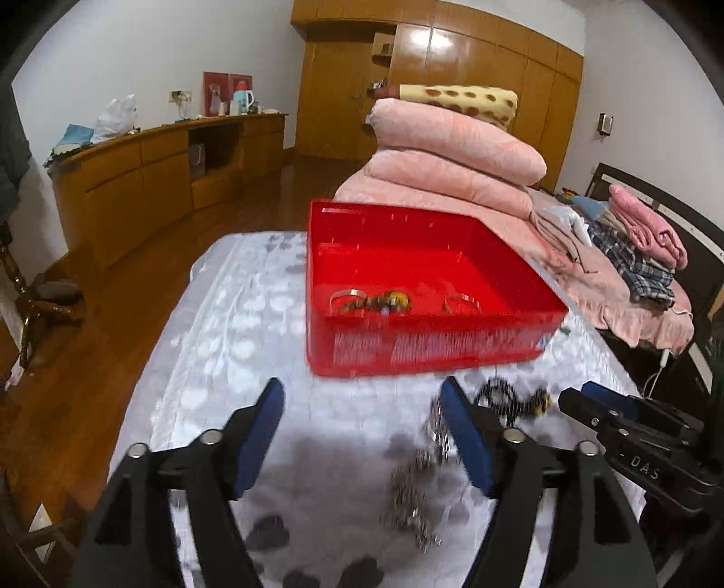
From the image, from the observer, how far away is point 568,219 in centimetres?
89.0

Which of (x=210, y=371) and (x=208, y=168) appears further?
(x=208, y=168)

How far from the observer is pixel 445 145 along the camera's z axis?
2.560ft

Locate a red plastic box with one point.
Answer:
(430,348)

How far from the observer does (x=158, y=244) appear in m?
1.209

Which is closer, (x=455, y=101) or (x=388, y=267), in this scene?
(x=388, y=267)

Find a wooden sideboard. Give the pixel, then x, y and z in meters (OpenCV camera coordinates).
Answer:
(150, 181), at (-1.135, -0.677, 1.045)

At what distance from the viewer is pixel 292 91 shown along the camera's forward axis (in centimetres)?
283.1

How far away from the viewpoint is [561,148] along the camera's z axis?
2.337 metres

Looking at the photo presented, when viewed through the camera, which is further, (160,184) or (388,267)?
(160,184)

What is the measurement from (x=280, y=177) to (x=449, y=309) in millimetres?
2546

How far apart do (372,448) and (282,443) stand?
61mm

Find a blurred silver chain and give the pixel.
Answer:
(416, 493)

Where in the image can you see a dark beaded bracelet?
[385,302]

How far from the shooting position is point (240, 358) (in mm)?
215

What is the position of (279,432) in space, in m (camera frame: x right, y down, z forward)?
(-0.057, 0.085, 0.172)

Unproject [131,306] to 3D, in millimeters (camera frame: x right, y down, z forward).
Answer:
(-975, -6, 874)

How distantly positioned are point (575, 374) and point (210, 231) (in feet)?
5.504

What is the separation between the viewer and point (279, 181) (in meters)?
2.247

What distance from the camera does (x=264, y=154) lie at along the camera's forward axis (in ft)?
6.913

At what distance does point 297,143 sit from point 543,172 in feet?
11.912
